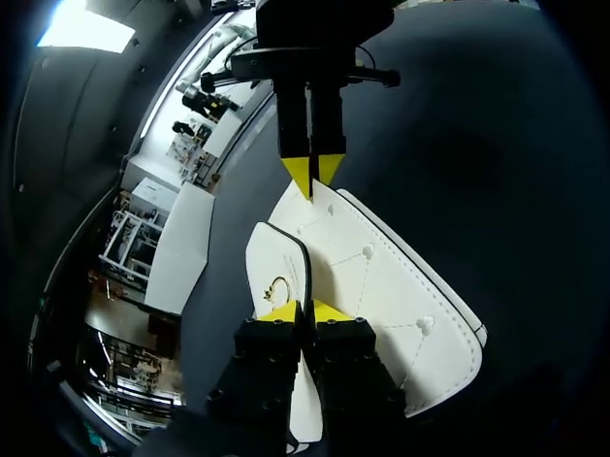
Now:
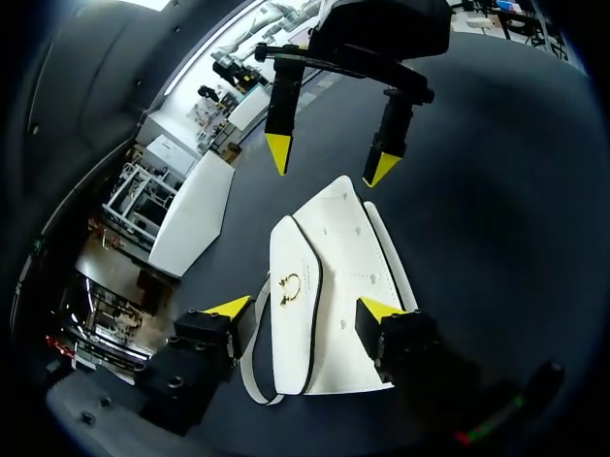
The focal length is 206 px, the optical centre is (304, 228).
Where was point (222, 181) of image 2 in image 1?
[203, 210]
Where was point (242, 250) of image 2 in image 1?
[229, 274]
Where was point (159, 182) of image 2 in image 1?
[151, 225]
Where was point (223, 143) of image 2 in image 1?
[207, 175]
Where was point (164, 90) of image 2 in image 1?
[139, 133]
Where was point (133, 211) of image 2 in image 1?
[130, 257]
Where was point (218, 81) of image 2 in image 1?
[190, 114]
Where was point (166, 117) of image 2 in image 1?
[146, 160]
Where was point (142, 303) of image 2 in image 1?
[156, 348]
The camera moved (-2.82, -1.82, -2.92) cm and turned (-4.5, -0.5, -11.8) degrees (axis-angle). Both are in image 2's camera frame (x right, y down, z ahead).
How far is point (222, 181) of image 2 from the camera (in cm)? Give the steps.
In image 1: (203, 210)
Lens distortion: too large to triangulate
Estimated depth ≈ 69.7 cm
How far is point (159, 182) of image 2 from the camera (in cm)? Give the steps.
In image 1: (151, 225)
Lens distortion: too large to triangulate
Estimated depth ≈ 333.9 cm
